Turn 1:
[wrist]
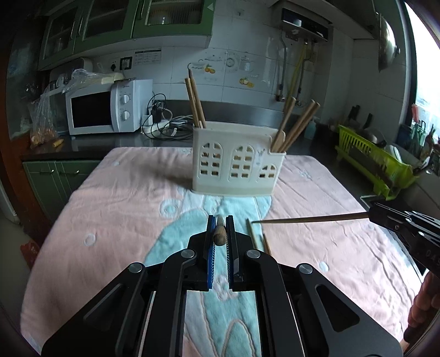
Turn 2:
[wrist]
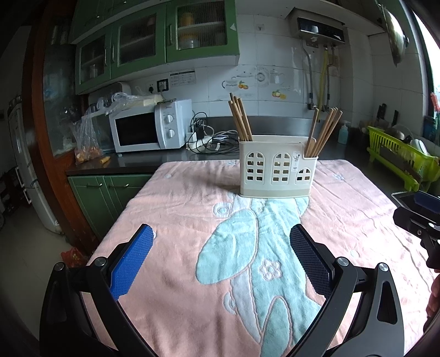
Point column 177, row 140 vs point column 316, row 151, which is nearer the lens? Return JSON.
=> {"answer": "point column 316, row 151"}
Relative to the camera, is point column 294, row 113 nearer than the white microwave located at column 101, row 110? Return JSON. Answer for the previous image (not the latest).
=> {"answer": false}
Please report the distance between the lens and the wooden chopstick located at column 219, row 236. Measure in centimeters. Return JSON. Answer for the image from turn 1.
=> {"answer_cm": 9}
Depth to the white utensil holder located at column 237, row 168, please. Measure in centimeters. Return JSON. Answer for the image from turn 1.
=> {"answer_cm": 34}
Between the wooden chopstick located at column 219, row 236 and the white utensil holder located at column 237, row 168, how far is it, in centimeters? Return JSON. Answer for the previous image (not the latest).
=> {"answer_cm": 25}
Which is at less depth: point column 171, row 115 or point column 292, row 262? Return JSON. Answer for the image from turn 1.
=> {"answer": "point column 292, row 262"}
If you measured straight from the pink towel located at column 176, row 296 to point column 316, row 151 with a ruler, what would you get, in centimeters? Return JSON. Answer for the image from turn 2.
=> {"answer_cm": 40}
